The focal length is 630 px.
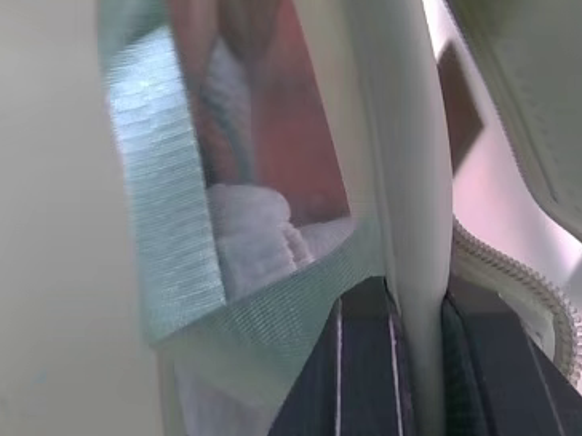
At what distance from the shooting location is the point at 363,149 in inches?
3.60

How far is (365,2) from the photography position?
9.2 cm

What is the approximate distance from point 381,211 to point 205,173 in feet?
0.242

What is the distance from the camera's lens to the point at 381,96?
89 millimetres

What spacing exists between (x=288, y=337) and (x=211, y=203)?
0.164 ft

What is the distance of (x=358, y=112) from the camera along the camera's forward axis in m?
0.092

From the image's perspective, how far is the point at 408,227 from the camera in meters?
0.084

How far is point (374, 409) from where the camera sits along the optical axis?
6.2 cm

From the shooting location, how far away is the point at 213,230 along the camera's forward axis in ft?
0.478

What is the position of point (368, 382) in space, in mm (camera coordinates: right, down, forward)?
(8, 17, 65)

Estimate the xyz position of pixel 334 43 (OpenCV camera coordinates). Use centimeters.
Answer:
(0.7, -2.6, 9.6)

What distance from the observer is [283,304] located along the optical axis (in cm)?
10.9

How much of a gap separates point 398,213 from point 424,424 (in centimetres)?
2.8

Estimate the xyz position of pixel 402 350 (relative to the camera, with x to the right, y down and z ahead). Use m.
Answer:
(0.013, 0.015, 0.070)

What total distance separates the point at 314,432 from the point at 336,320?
16 mm

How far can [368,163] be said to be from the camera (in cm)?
9.0
